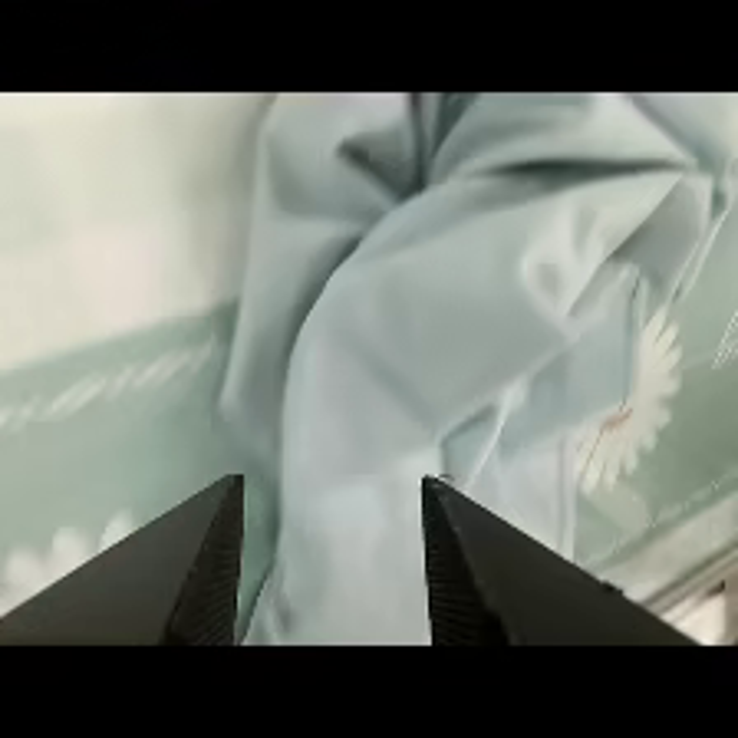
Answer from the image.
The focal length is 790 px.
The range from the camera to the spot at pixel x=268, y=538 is 14 inches.
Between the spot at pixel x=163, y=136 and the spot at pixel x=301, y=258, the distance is 3 inches.
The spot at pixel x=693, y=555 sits 23 inches from the camera.
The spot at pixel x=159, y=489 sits 13 inches from the camera.
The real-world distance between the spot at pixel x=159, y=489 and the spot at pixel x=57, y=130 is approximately 6 inches.
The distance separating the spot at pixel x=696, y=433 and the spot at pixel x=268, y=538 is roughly 13 inches.
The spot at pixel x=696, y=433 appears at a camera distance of 21 inches.
